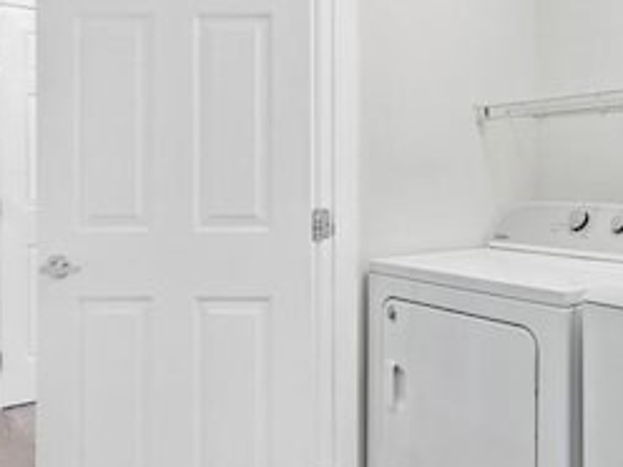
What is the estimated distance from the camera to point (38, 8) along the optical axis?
2.10m

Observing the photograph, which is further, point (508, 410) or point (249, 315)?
point (249, 315)

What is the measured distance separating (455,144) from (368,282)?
23.6 inches

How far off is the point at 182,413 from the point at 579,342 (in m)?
1.18

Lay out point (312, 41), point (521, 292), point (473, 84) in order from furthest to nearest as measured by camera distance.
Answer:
point (473, 84) → point (312, 41) → point (521, 292)

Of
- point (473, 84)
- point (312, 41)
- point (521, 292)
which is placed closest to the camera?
point (521, 292)

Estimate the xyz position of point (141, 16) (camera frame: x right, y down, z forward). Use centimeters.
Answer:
(-46, -63, 206)

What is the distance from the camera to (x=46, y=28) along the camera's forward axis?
2.09m

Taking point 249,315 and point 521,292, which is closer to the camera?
point 521,292

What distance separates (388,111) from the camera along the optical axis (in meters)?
2.21

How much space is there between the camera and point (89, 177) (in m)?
2.12

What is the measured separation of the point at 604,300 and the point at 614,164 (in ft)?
3.61

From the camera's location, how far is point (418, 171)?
229 cm

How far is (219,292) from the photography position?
6.88 feet

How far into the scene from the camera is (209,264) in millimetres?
2095

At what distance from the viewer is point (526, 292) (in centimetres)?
157

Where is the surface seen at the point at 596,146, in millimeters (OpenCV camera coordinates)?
(1062, -320, 2341)

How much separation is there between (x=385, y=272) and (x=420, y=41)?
81 centimetres

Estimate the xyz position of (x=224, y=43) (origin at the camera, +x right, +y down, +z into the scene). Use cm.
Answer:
(-23, -55, 203)

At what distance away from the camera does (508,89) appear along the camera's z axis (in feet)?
8.25

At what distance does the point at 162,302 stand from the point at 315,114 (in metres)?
0.69

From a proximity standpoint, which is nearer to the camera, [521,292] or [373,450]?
[521,292]

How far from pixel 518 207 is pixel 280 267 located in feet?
2.99
